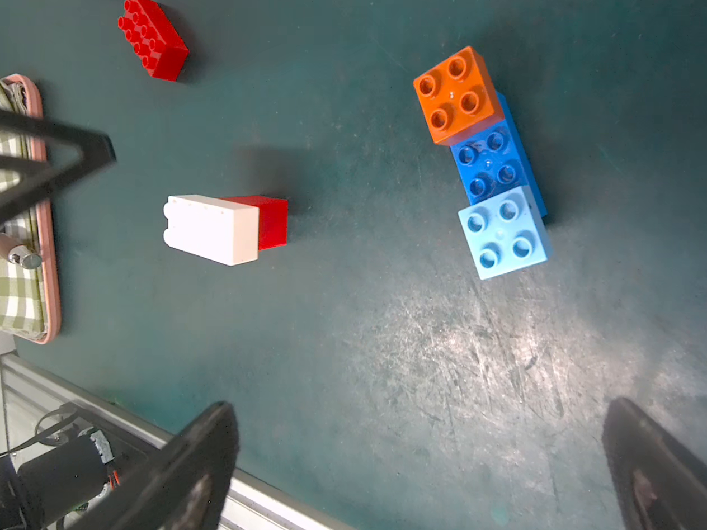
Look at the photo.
Along the gripper's pointing direction, would the light-blue brick at (503, 233) lie beyond a 60 millimetres advance? Yes or no?
yes

Across and up/down, how far is the long blue brick at (491, 163) from where the TCP is pointing, in mm? Roughly is fine. Write numbers in words.
forty-one millimetres right, then twenty-four millimetres up

Does the orange brick at (456, 95) appear on the left or right relative to the tool tip?
right

What's the image-vertical offset of the light-blue brick at (503, 233) from the gripper's line in the wrist camera, in mm? Roughly is fine. Write numbers in words.
five millimetres up

From this vantage point, how far off is the long red brick at (152, 39), in mm? Roughly is fine. Write numbers in words.
three hundred eleven millimetres

Before grasping the long red brick at (152, 39), does the gripper need to go left? Yes or no?
yes

